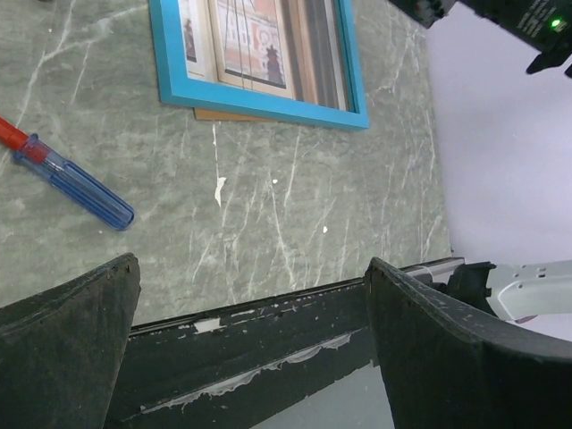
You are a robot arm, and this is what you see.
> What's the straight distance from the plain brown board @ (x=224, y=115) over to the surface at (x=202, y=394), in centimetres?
It comes to 28.2 centimetres.
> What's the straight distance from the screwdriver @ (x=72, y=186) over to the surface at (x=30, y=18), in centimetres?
It comes to 13.6 centimetres.
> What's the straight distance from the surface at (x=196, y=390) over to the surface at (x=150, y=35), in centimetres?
It comes to 33.7 centimetres.
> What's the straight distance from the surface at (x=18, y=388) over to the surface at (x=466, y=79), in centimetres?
It comes to 95.4 centimetres.
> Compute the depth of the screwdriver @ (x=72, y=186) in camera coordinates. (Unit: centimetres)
Close to 28.2 centimetres.
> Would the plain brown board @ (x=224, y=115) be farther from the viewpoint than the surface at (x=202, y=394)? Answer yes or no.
yes
